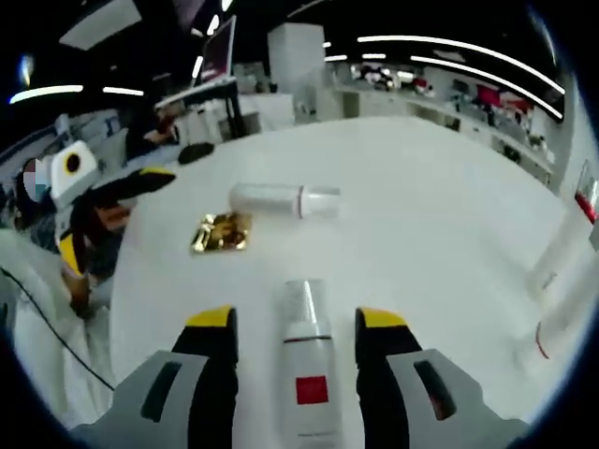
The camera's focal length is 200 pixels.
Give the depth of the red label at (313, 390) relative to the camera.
7.0 centimeters

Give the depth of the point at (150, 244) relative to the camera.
20.1 centimeters

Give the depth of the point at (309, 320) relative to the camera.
10.5 centimeters

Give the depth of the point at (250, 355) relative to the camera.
11.1 centimeters

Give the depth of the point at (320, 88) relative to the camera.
307.9 centimeters

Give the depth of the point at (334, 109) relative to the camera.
318.0 centimeters

